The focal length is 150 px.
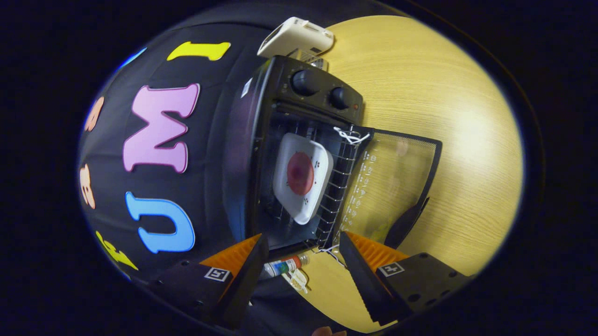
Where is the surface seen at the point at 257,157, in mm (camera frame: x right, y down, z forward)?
(-48, -19, 153)

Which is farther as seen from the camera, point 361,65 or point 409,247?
point 361,65

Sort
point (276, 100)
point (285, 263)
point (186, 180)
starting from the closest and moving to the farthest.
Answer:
1. point (276, 100)
2. point (285, 263)
3. point (186, 180)

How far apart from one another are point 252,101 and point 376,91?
0.22 m

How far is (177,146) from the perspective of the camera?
1.298ft

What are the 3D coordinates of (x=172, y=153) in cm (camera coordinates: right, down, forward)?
(-46.2, -8.3, 39.0)

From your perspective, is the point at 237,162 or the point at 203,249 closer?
the point at 237,162

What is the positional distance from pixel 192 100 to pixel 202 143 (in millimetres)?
199

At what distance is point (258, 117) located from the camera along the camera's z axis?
13.8 cm

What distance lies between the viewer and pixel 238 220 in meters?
0.19

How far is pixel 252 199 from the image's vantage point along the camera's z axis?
16.4cm

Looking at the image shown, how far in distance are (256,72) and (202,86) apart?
1.468ft

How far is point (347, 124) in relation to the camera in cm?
22.8

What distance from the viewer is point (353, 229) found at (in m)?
0.28

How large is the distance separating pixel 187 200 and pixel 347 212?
0.55m

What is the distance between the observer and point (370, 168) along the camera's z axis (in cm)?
25.2

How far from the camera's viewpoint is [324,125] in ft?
0.73
